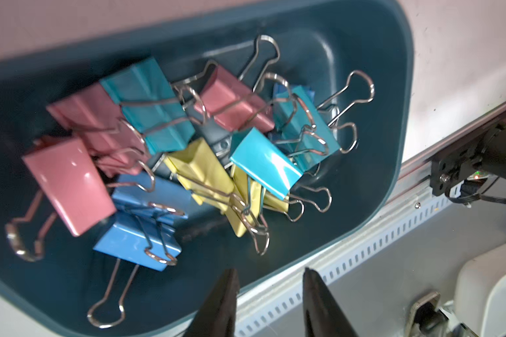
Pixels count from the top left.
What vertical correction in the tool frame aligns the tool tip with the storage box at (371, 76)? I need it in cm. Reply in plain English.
Moving 6.4 centimeters up aligns it.

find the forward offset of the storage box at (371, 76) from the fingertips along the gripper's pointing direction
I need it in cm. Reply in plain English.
Around 10.8 centimeters to go.

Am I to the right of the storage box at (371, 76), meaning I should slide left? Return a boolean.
False

